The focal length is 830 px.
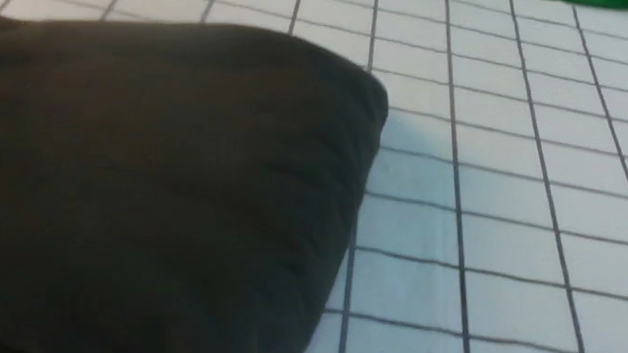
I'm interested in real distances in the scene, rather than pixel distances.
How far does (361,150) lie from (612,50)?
0.953ft

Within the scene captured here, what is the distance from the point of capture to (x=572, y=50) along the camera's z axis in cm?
55.3

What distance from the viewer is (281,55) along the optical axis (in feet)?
1.18

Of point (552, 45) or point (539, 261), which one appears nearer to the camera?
point (539, 261)

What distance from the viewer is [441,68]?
498 mm

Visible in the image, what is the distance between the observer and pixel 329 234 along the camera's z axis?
30.6 centimetres

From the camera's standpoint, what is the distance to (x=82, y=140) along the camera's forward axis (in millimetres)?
305

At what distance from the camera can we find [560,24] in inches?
22.86

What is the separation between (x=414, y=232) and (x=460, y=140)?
0.09 m

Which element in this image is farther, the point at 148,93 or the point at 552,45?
the point at 552,45

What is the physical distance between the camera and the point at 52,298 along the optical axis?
0.800 feet

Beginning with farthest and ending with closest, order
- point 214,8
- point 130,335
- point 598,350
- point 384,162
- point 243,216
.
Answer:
point 214,8 → point 384,162 → point 598,350 → point 243,216 → point 130,335

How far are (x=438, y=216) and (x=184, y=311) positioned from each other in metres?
0.17

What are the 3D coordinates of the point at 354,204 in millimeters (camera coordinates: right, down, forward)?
(16, 11, 336)

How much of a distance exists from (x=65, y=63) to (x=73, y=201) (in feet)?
0.28

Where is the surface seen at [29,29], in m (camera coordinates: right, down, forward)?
(-0.111, -0.057, 0.357)

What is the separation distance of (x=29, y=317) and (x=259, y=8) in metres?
0.31

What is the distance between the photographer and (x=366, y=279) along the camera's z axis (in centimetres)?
33.9

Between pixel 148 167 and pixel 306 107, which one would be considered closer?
pixel 148 167

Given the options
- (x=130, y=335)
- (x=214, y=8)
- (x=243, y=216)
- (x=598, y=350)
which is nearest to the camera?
(x=130, y=335)

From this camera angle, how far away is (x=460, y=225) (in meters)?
0.38

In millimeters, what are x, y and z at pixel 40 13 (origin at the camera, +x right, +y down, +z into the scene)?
(-140, -84, 467)

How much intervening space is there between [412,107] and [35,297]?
0.26m
